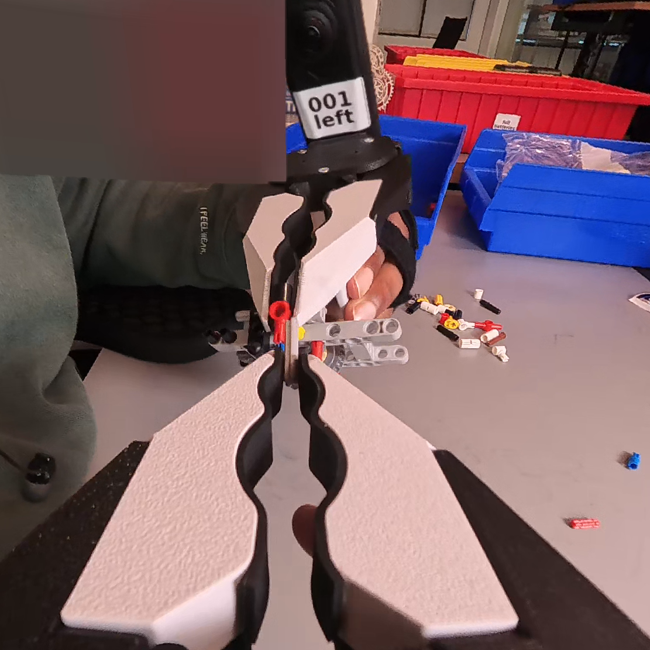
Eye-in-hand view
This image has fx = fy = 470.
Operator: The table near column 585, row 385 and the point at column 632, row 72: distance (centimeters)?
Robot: about 397.9 centimeters
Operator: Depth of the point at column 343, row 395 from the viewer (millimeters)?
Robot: about 110 millimeters
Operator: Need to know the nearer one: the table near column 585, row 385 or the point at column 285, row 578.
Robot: the point at column 285, row 578
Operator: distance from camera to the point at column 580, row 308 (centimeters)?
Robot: about 50.3 centimeters
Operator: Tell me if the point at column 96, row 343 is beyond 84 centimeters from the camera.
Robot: no
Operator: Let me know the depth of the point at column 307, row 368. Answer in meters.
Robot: about 0.124 meters
